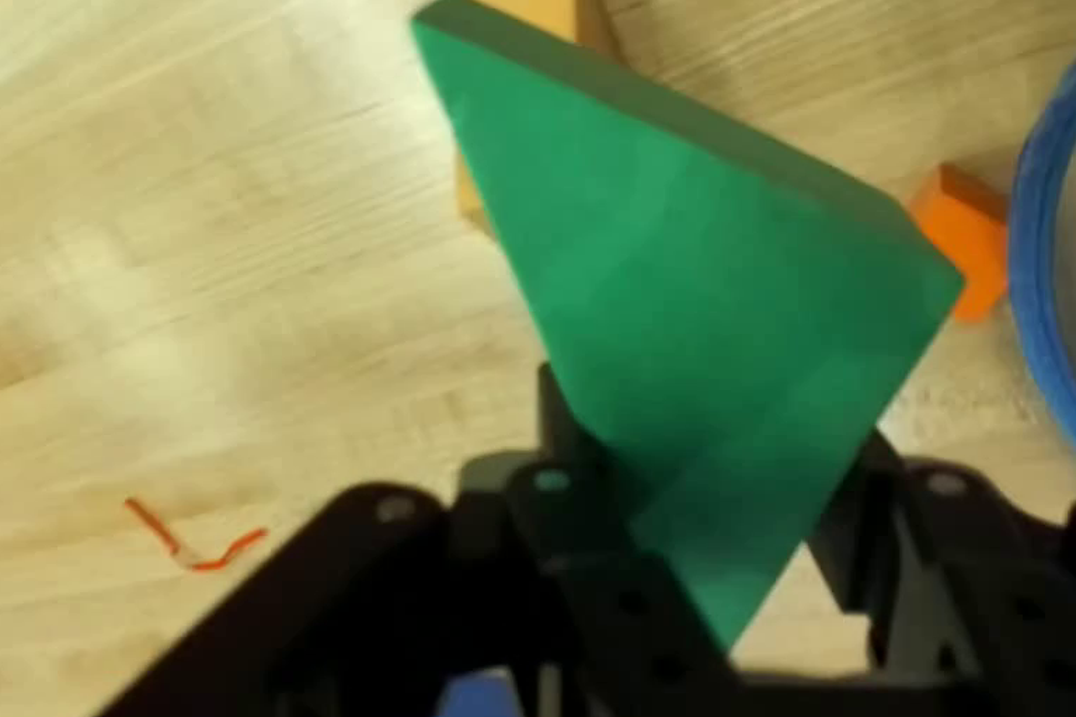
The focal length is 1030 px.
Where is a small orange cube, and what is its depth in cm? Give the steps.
Location: (958, 208)
Edge pixels: (940, 164), (996, 302)
Size in the image = √((996 − 940)² + (302 − 164)²) = 149 px
True size ≈ 3.7 cm
Distance = focal length × true size ÷ size in the image = 1030 × 3.7 ÷ 149 = 25.6 cm
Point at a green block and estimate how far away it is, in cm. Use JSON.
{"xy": [740, 289], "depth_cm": 12.7}
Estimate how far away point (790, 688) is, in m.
0.10
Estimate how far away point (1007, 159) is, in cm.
25.7
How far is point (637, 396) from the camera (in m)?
0.14
